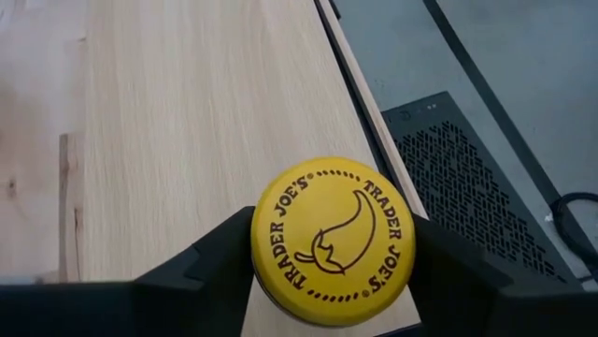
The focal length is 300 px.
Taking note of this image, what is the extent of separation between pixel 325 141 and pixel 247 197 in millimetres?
69

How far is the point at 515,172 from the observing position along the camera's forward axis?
4.022ft

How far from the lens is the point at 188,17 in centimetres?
26.3

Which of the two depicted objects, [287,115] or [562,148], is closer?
[287,115]

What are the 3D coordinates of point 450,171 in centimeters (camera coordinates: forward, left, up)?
(57.6, -28.7, -0.1)

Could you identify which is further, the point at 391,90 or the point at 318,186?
the point at 391,90

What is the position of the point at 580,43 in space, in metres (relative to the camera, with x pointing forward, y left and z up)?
(1.525, -1.420, 0.645)

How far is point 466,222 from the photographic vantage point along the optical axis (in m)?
0.538

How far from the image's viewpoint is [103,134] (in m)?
0.216

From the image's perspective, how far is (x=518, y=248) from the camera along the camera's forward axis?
52.3cm

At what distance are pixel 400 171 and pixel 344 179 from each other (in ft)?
0.612

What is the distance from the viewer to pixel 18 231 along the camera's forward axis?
330 mm

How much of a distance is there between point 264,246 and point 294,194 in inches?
0.67

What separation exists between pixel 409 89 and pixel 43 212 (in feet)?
4.515

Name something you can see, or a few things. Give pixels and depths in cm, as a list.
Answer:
- jar [333,241]: 8.2 cm

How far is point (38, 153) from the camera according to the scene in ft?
1.200

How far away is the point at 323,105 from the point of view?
0.232 metres

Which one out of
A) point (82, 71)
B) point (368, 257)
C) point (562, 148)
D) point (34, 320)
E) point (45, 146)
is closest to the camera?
point (34, 320)
